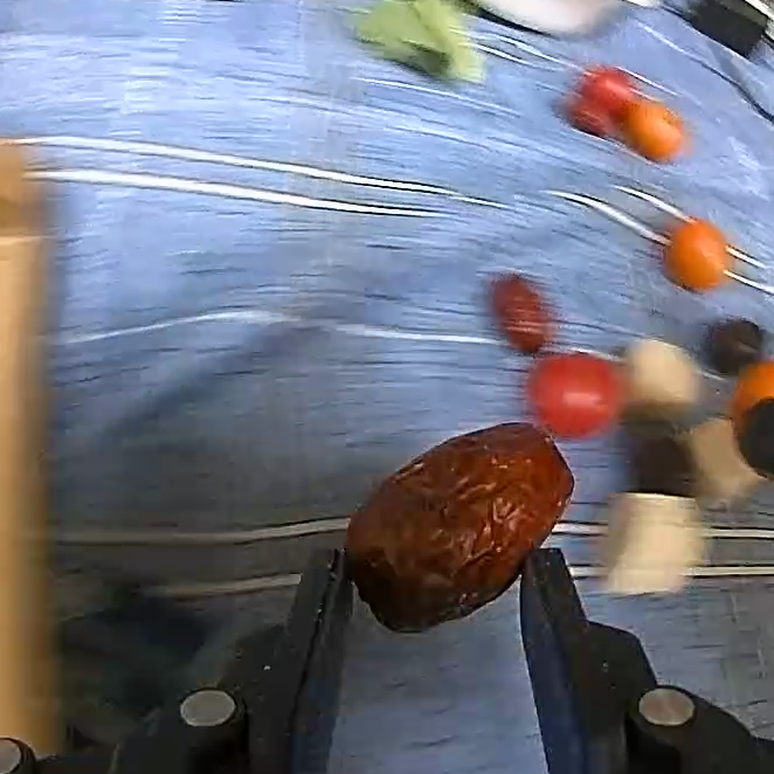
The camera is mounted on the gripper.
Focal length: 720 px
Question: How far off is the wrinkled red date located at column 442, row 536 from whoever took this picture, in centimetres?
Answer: 11

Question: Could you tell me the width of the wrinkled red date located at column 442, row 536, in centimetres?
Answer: 3

